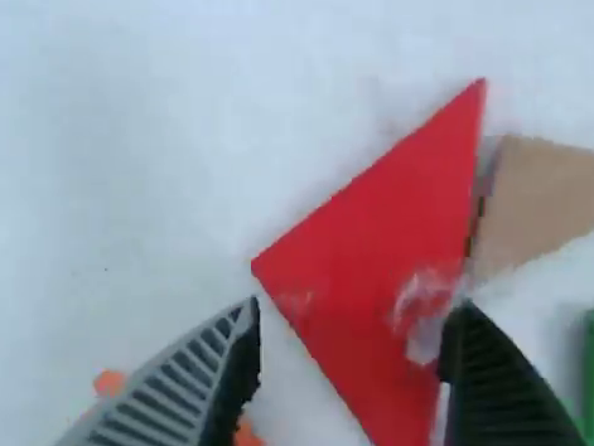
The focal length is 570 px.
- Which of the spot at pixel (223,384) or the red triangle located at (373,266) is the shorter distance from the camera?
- the spot at pixel (223,384)
